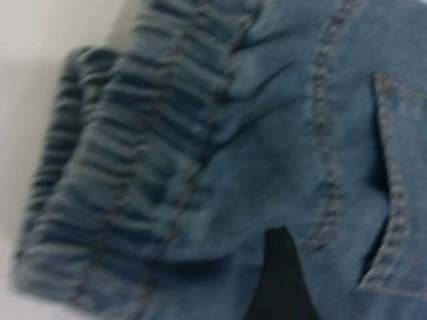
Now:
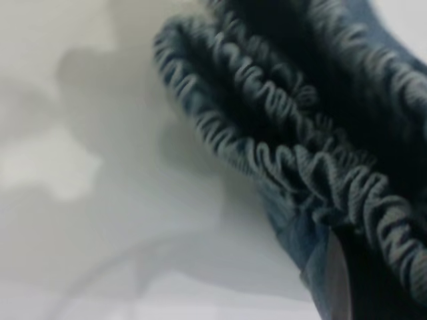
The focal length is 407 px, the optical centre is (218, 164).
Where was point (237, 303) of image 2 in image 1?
out of view
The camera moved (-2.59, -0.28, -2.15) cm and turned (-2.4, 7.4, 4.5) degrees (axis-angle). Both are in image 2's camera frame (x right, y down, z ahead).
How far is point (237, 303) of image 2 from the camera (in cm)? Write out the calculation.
In image 1: out of view, so can't triangulate
Depth ~ 18.9 cm
